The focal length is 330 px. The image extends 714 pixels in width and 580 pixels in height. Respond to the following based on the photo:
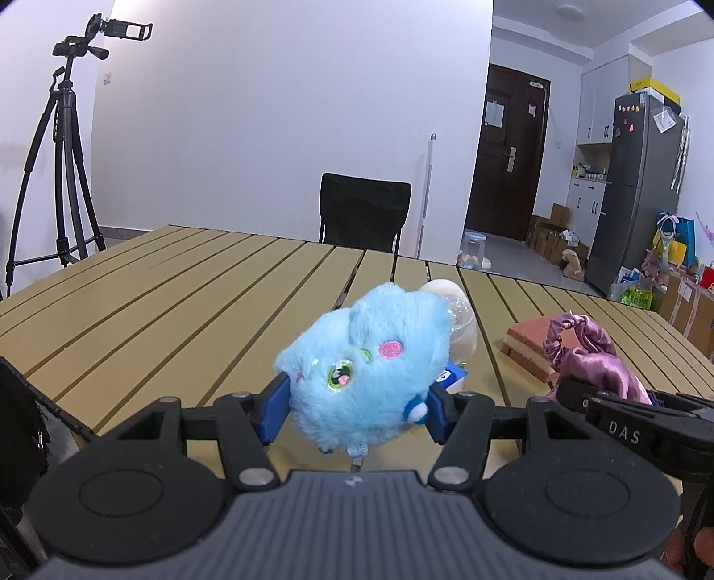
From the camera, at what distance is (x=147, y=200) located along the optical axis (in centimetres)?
196.1

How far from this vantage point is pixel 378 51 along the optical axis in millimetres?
1421

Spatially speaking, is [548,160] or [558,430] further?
[548,160]

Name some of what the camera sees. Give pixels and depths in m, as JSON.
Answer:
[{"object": "blue plush toy", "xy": [365, 370], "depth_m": 0.123}]

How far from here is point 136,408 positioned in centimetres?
19.6

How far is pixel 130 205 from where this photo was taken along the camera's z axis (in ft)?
6.57

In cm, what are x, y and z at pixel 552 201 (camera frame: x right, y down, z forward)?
(245.9, -121.5, 353.8)

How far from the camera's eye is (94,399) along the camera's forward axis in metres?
0.19

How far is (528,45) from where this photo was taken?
2809 mm

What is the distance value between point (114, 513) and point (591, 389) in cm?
23.1

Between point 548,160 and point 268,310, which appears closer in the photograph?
point 268,310

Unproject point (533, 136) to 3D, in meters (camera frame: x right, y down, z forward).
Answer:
(2.164, -1.979, 3.292)

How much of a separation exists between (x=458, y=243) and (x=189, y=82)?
1.96 metres

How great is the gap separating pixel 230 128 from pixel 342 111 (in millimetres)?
691

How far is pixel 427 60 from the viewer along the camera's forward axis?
1402 millimetres

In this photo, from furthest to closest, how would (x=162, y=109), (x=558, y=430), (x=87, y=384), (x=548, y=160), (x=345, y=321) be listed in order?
(x=548, y=160) > (x=162, y=109) > (x=87, y=384) > (x=345, y=321) > (x=558, y=430)

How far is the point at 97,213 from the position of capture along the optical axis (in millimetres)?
2092

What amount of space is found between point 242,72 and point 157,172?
0.90 metres
